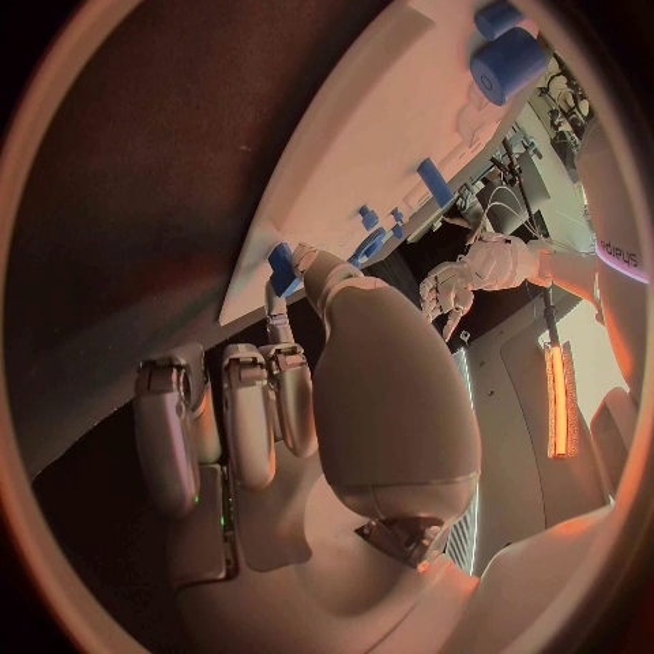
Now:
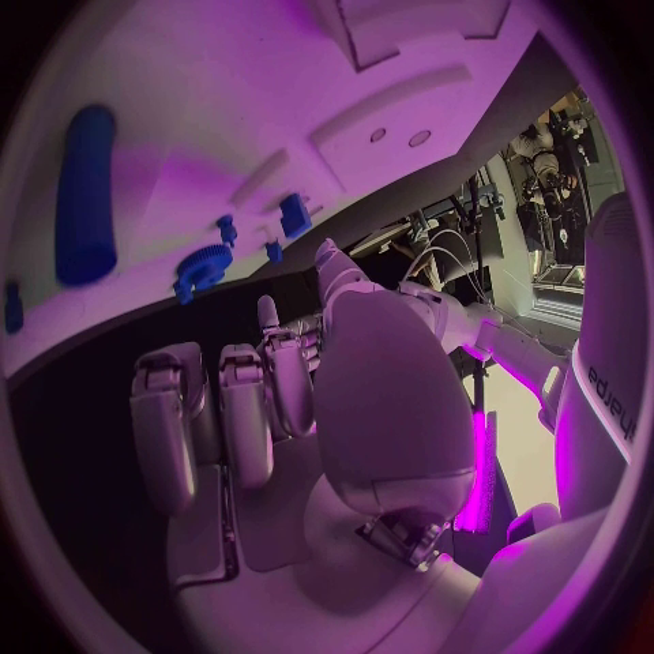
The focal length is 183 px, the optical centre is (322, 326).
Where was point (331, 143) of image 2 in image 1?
[446, 165]
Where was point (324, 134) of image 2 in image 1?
[444, 161]
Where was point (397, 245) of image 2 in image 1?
[448, 219]
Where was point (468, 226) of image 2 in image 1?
[510, 179]
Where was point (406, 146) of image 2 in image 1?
[469, 153]
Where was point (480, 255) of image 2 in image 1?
[527, 203]
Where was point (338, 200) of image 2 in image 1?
hidden
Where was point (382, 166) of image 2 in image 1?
[458, 166]
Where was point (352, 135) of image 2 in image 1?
[453, 159]
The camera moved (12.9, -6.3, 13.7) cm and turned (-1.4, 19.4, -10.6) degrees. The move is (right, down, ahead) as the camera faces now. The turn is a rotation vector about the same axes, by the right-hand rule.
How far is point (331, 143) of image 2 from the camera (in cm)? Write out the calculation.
Match in image 1: (446, 165)
Lens distortion: too large to triangulate
Depth ~ 9.5 cm
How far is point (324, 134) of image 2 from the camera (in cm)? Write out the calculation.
Match in image 1: (444, 161)
Lens distortion: too large to triangulate
Depth ~ 9.0 cm
